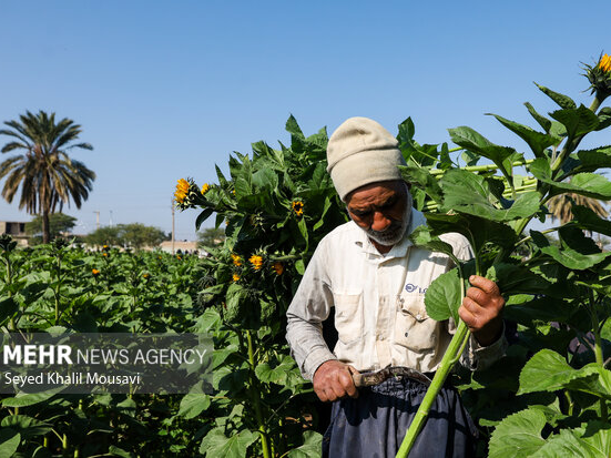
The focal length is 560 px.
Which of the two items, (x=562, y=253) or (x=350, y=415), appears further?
(x=350, y=415)

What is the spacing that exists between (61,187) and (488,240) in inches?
1253

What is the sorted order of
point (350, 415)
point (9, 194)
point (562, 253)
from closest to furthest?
point (562, 253), point (350, 415), point (9, 194)

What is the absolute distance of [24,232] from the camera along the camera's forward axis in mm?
68624

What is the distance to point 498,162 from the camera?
1.38 metres

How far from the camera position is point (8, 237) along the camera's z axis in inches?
133

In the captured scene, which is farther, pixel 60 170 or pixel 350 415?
pixel 60 170

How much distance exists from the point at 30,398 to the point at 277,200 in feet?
5.31

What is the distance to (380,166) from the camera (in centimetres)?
188

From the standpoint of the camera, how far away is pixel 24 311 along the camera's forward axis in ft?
11.8

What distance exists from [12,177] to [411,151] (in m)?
31.0

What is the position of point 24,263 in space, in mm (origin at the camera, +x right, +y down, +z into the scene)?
(-2849, 349, 5694)

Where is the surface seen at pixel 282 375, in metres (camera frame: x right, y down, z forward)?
(-0.12, 0.78, 2.99)

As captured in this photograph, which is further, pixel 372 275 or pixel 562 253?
pixel 372 275

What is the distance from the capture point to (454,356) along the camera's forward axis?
151 centimetres

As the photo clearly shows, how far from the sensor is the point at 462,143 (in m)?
1.33

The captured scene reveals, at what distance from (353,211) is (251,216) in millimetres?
1009

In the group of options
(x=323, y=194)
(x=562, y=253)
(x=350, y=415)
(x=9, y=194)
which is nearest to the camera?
(x=562, y=253)

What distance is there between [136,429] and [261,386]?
1.57 metres

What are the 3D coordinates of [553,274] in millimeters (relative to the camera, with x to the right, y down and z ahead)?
(677, 124, 1514)

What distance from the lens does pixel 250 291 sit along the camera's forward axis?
285cm

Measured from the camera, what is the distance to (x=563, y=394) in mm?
2087

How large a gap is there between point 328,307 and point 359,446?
54 centimetres
